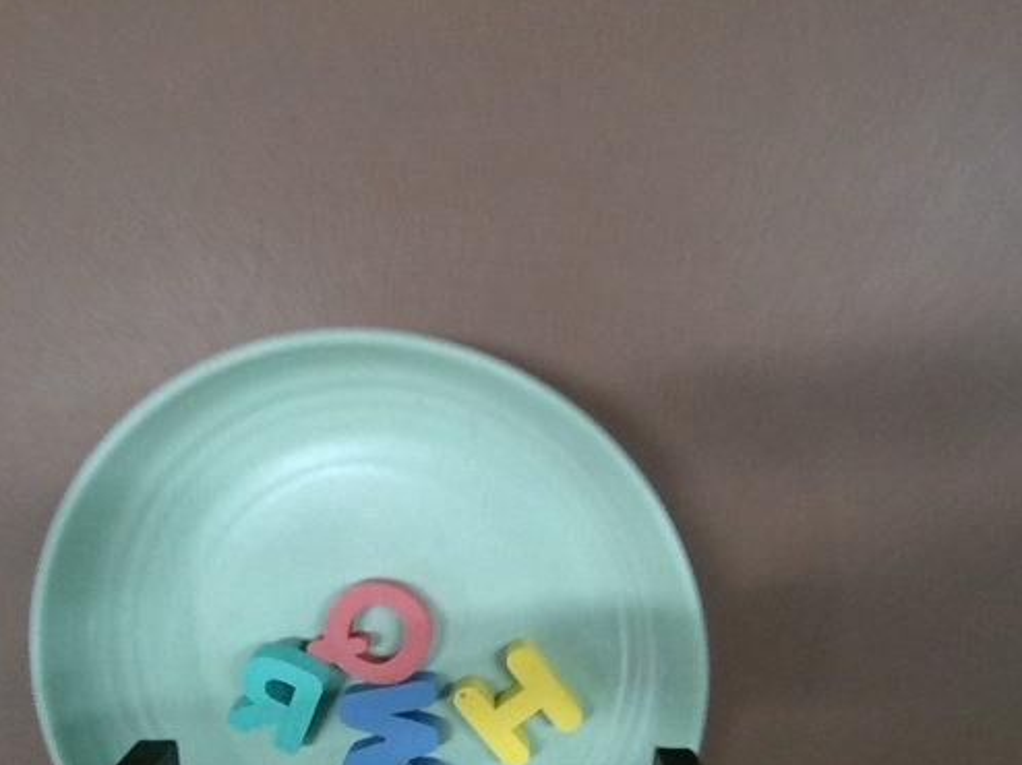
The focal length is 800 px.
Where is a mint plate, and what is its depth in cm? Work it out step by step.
Pixel: (131, 517)
Edge pixels: (29, 651), (706, 651)
Apparent size = 706 − 29 = 677 px
Real size ≈ 19.7 cm
Distance from the camera = focal length × real size ÷ apparent size = 800 × 19.7 ÷ 677 = 23.3 cm
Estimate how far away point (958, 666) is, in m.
0.246
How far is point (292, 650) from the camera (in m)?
0.250
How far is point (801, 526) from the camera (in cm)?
24.3
